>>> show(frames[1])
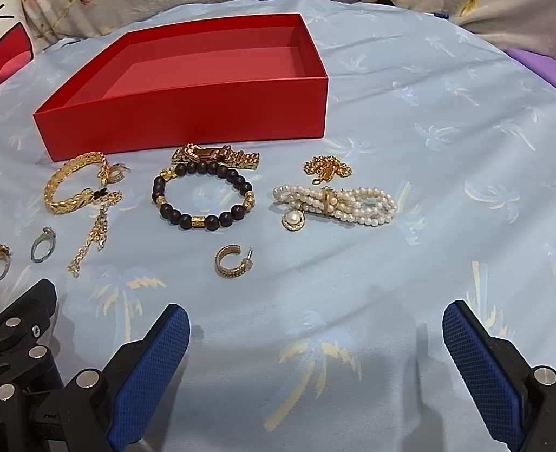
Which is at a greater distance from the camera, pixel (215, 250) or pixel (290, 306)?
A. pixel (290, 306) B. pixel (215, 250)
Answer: B
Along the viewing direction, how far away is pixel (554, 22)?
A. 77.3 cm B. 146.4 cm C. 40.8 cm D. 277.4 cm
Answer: C
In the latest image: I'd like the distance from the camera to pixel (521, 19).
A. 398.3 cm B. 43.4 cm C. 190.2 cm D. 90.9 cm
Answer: B
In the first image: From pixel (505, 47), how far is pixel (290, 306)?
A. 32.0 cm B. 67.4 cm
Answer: B
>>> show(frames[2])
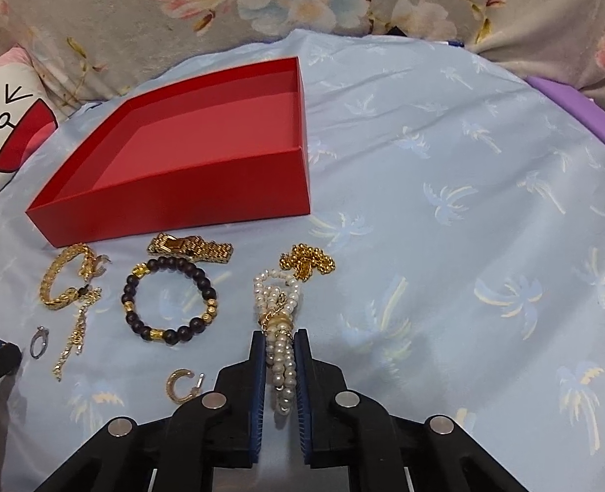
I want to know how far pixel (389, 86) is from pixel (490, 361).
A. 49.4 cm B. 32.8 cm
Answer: B
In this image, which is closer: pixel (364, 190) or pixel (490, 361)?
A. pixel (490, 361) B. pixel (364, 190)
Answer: A
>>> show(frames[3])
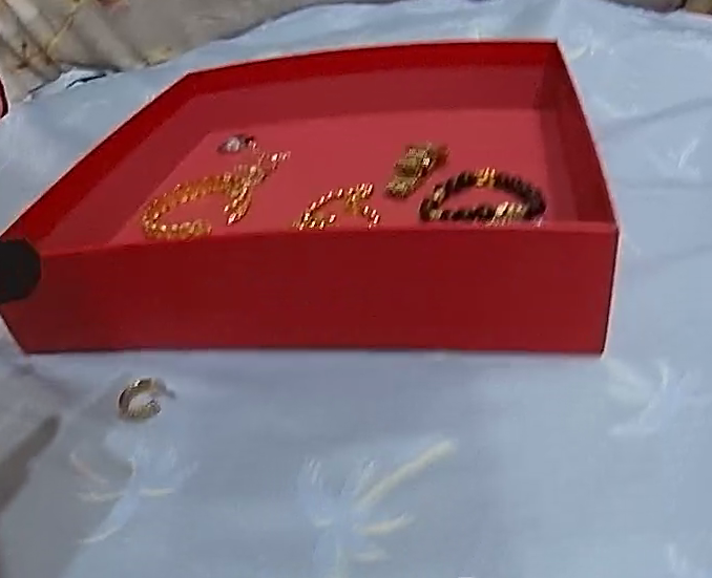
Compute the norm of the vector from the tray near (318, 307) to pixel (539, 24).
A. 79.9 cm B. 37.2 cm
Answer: B
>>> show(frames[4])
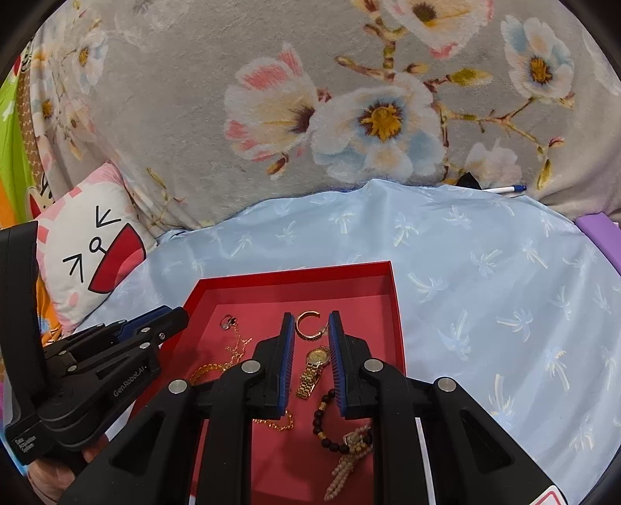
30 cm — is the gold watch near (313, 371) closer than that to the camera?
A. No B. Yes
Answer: B
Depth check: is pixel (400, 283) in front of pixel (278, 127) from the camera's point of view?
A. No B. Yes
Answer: B
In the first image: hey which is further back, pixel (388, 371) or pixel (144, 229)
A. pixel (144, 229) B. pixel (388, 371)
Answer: A
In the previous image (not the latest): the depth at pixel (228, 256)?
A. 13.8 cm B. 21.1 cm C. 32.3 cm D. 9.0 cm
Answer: B
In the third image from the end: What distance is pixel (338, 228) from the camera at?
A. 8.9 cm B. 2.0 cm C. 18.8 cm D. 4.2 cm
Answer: C
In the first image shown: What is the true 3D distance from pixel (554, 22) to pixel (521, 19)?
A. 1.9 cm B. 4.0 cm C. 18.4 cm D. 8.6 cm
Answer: D
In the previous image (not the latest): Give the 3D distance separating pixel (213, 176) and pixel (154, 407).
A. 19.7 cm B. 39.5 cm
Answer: A
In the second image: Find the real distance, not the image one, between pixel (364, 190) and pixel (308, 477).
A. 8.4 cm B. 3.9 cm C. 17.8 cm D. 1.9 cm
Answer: C
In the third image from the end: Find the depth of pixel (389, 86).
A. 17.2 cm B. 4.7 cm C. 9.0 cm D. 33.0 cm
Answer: D
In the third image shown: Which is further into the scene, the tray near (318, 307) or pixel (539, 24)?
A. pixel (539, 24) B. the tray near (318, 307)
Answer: A
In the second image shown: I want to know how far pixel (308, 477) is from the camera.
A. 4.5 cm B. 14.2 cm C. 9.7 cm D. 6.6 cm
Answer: C
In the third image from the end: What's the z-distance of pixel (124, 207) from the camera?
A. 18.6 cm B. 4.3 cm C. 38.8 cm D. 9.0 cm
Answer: A
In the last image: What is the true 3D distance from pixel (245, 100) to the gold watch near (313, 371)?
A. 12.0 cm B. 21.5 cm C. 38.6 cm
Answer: C
